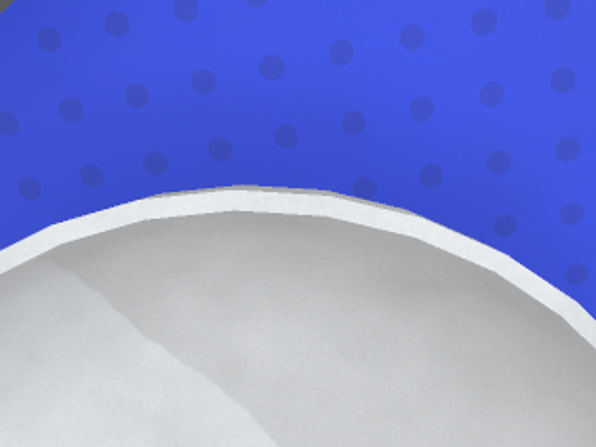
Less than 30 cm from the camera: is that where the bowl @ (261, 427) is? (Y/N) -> Y
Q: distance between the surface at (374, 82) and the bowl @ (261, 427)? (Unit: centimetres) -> 9
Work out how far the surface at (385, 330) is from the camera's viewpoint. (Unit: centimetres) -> 16
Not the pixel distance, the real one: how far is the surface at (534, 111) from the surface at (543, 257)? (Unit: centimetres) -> 3
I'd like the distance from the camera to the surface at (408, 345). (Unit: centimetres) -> 16
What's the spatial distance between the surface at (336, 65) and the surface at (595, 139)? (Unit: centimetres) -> 6
